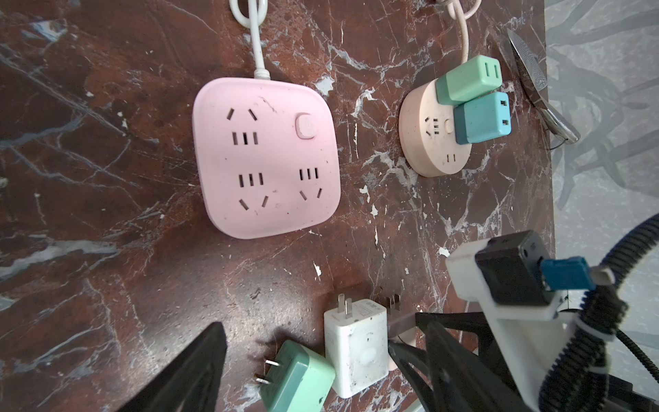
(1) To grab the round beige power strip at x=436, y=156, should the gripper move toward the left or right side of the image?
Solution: right
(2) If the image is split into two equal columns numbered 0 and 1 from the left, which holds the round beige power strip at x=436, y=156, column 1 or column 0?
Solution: column 1
